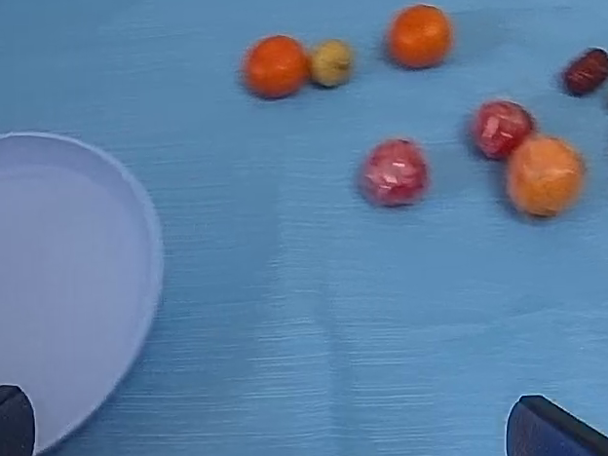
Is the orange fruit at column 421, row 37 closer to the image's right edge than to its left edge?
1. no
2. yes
2.

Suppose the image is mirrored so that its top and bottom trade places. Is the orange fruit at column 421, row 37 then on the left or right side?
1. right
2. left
1.

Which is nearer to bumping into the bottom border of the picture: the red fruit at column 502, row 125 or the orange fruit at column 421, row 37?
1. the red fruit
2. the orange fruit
1.

